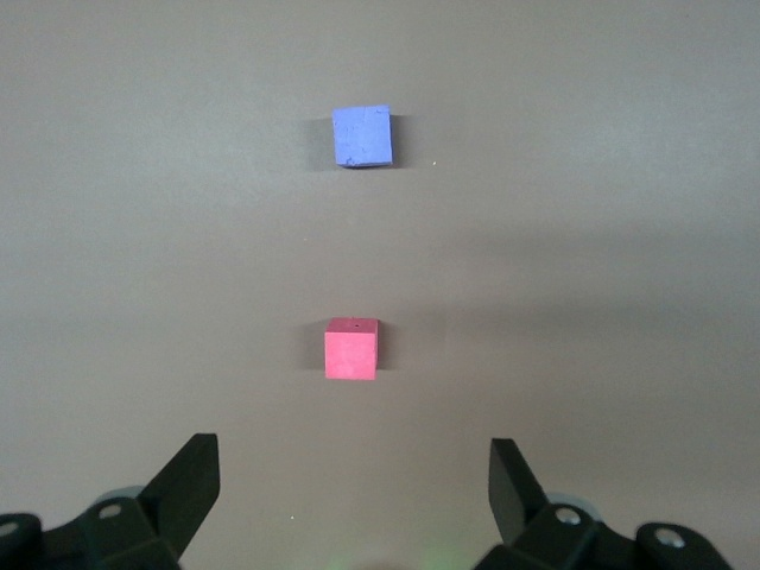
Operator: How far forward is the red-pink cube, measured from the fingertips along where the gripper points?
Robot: The red-pink cube is 37.7cm ahead.
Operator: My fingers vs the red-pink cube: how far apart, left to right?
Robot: Roughly 3.0cm left.
